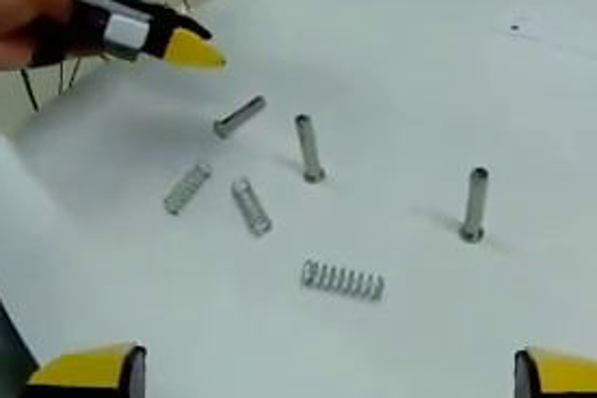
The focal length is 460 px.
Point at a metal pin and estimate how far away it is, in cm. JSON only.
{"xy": [251, 109], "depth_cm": 44.6}
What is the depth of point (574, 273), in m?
0.261
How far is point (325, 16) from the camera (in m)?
0.607
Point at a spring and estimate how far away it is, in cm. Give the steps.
Location: (319, 275)
Opposite edges: (301, 272), (384, 288)
Span in pixels = √((384 − 301)² + (288 − 272)²) = 85 px
Real span ≈ 5.5 cm
Distance from the camera = focal length × real span ÷ span in pixels = 460 × 5.5 ÷ 85 = 29.8 cm
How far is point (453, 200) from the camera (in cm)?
32.8
